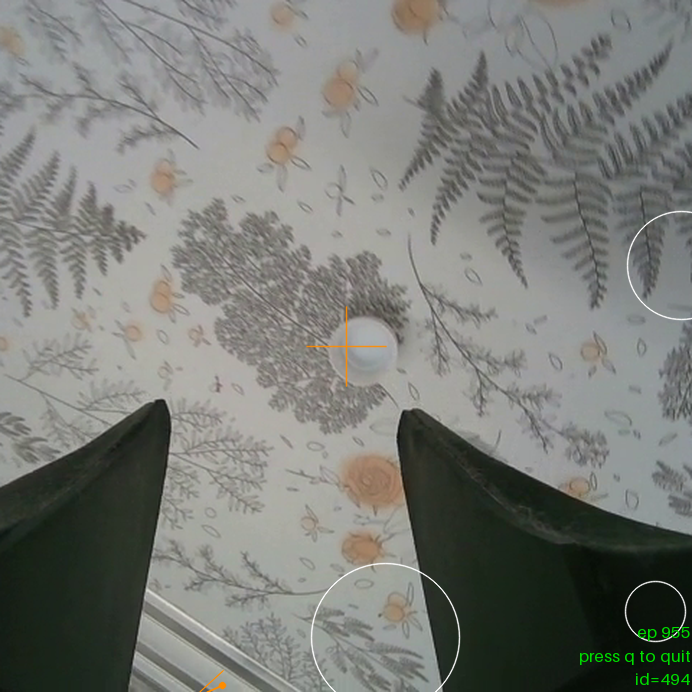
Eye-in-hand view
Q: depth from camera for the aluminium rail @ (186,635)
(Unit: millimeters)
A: Roughly 335 mm
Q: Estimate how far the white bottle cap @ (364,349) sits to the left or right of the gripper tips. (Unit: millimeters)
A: Right: 36 mm
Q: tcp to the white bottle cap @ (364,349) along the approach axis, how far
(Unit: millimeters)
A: Roughly 88 mm
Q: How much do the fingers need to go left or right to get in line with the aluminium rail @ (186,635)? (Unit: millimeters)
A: Left: 60 mm
